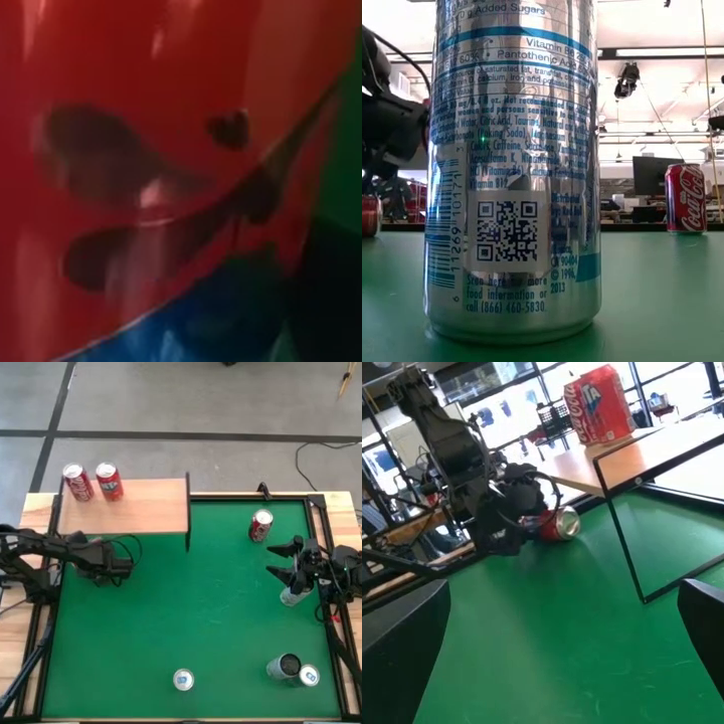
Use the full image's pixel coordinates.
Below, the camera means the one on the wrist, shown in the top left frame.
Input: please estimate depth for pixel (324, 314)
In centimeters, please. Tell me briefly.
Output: Looking through the camera, pixel (324, 314) is about 10.0 centimeters away.
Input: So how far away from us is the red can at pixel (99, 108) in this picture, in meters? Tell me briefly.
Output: The estimated depth of the red can at pixel (99, 108) from the camera is 0.068 meters.
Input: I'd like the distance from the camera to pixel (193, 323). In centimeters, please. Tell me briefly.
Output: From the lens, pixel (193, 323) is about 8.2 centimeters away.
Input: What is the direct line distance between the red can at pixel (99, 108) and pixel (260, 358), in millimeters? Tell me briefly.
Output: Taking depth into account, the red can at pixel (99, 108) and pixel (260, 358) are 41 millimeters apart.
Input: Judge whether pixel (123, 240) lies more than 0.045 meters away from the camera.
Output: Yep.
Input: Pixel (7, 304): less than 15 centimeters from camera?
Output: Yep.
